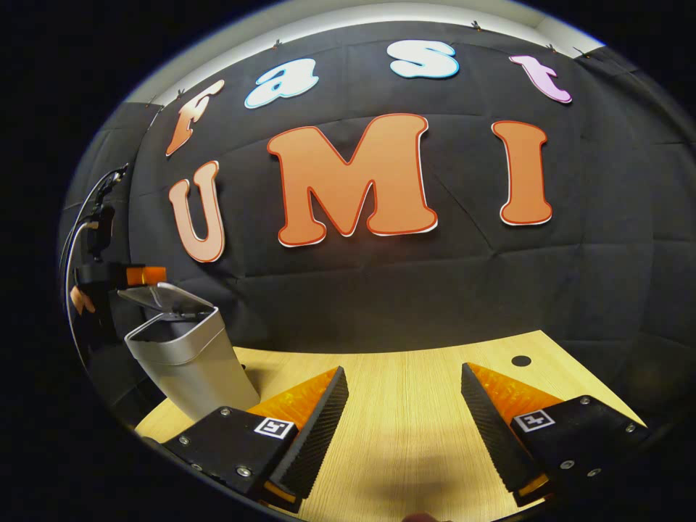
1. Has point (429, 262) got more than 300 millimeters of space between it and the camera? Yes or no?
yes
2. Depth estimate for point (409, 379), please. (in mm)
516 millimeters
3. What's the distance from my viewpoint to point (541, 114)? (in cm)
35.0 centimeters
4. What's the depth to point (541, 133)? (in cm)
37.0 centimeters
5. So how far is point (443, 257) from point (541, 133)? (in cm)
49.8 centimeters
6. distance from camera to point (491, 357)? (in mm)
518 millimeters
